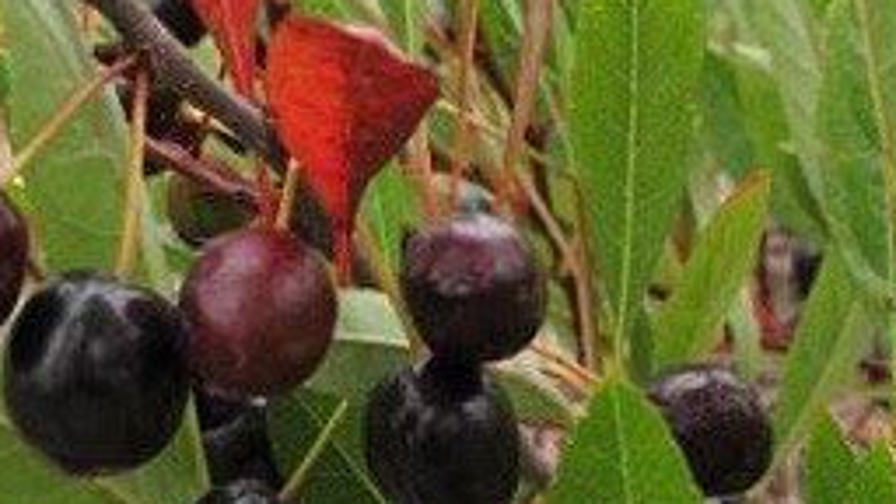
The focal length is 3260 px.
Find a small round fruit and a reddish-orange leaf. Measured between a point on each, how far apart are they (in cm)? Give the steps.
Small round fruit: at (96, 372), depth ≈ 22.9 cm
Reddish-orange leaf: at (344, 106), depth ≈ 23.0 cm
Difference across the image ≈ 2.6 cm
Depth difference = 23.0 - 22.9 = 0.1 cm
Straight-line distance = √(difference across the image² + depth difference²) = √(2.6² + 0.1²) = 2.6 cm
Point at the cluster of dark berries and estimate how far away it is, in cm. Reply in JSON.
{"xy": [120, 369], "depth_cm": 23.0}
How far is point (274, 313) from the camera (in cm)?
23.3
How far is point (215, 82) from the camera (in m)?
0.242
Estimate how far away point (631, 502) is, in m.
0.220
